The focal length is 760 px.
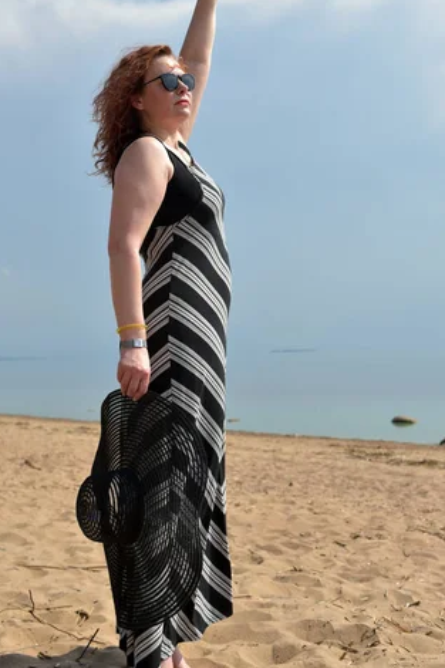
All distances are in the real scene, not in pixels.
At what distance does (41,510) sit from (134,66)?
4337 mm

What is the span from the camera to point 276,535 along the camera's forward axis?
5.72 meters

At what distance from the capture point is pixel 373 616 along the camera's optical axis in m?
3.65

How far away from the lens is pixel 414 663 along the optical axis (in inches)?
118

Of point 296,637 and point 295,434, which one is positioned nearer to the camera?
point 296,637

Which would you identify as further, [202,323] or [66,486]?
[66,486]

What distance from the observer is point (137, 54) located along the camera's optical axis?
8.84ft

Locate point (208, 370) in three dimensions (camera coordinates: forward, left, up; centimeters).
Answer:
(260, 5, -12)

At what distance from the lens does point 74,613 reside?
362 cm

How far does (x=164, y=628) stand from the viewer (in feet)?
8.40

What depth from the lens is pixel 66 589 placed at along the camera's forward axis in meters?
3.99

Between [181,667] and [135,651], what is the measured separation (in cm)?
42

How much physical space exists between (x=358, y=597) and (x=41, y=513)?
2.89 m

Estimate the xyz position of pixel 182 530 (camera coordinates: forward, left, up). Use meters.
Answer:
(2.42, 0.12, -0.62)

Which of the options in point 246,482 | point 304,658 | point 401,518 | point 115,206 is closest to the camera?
point 115,206

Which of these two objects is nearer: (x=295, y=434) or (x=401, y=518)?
(x=401, y=518)

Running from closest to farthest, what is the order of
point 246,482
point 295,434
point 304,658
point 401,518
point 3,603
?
point 304,658
point 3,603
point 401,518
point 246,482
point 295,434

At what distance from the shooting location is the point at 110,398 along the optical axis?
97.3 inches

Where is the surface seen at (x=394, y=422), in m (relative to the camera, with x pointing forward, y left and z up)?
(22.80, -5.12, -2.64)

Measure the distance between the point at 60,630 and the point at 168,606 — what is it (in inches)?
50.2

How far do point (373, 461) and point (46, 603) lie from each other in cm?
892

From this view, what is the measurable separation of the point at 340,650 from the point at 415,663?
0.33 metres

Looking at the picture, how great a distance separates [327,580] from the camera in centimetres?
439
